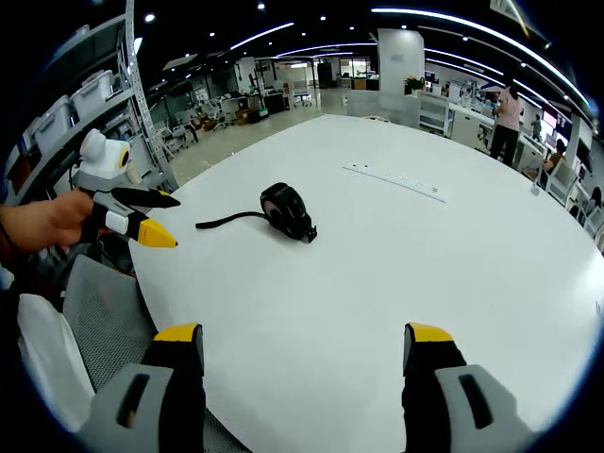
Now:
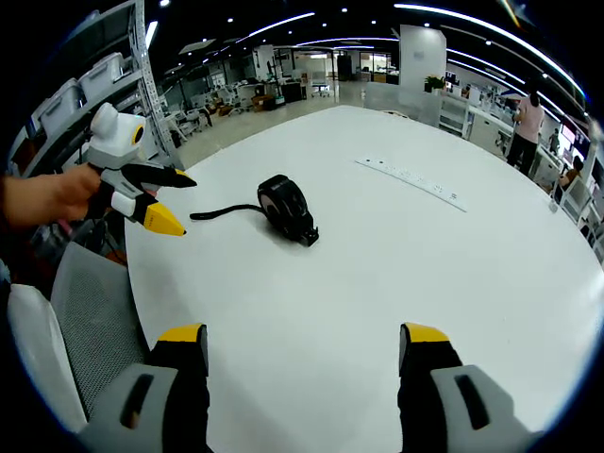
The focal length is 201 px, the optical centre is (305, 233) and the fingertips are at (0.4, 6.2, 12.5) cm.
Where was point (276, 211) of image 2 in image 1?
[280, 214]
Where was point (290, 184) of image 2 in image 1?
[290, 190]
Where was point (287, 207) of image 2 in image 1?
[289, 209]
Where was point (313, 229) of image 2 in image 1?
[312, 228]
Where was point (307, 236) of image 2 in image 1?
[307, 234]
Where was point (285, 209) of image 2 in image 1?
[287, 211]
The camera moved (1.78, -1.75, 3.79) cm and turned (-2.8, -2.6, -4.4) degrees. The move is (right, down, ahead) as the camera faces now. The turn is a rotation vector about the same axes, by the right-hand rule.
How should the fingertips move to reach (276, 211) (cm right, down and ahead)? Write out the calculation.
Match in image 1: (280, 214)
Lens distortion: small
Without the rotation = (280, 214) rotated by (2.8, 2.6, 4.4) degrees = (291, 203)
Disparity in x = 291 − 276 = 15 px
Pixels from centre = 291 − 305 = -14 px
Depth = (focal length × move right − pixels from centre × move ahead) ÷ disparity = (201 × 1.78 − (-14) × 3.79) ÷ 15 = (357.78 − (-53.06)) ÷ 15 = 410.84 ÷ 15 = 27.4 cm
Right of the camera = (x − centre x) × depth ÷ focal length = (276 − 305) × 27.4 ÷ 201 = -4.0 cm
Down from the camera = (y − centre y) × depth ÷ focal length = (211 − 233) × 27.4 ÷ 201 = -3.0 cm
Offset = (right, down, depth) − fingertips = (-4.0, -3.0, 27.4) − (0.4, 6.2, 12.5) = (-4.4, -9.2, 14.9) cm
Would the fingertips close on that exact spot? no
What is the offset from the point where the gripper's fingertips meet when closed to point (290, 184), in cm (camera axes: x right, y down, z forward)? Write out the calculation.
Match in image 1: (290, 190)
Lens distortion: small
Without the rotation = (290, 190) rotated by (2.8, 2.6, 4.4) degrees = (303, 179)
Disparity in x = 303 − 290 = 13 px
Pixels from centre = 303 − 305 = -2 px
Depth = (focal length × move right − pixels from centre × move ahead) ÷ disparity = (201 × 1.78 − (-2) × 3.79) ÷ 13 = (357.78 − (-7.58)) ÷ 13 = 365.36 ÷ 13 = 28.1 cm
Right of the camera ≈ -2.3 cm
Down from the camera ≈ -7.1 cm
Offset = (right, down, depth) − fingertips = (-2.3, -7.1, 28.1) − (0.4, 6.2, 12.5) = (-2.7, -13.3, 15.6) cm
Would the fingertips close on that exact spot? no
